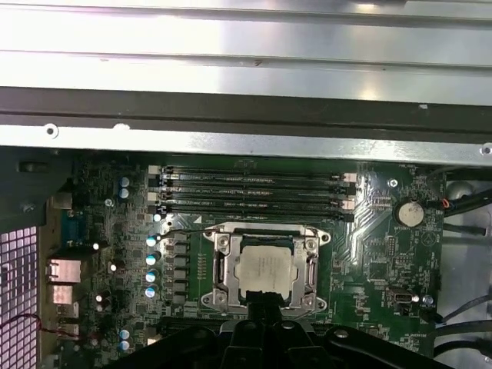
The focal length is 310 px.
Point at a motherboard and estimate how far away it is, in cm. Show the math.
Position in the image: (171, 237)
Edges: (50, 259), (439, 267)
Apparent span = sqrt((439 - 50)**2 + (267 - 259)**2) = 389 px
Real span ~ 30.7 cm
Distance from the camera = focal length * real span / apparent span = 310 * 30.7 / 389 = 24.5 cm
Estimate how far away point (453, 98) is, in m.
0.26
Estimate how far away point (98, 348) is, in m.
0.26
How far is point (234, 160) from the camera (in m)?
0.25
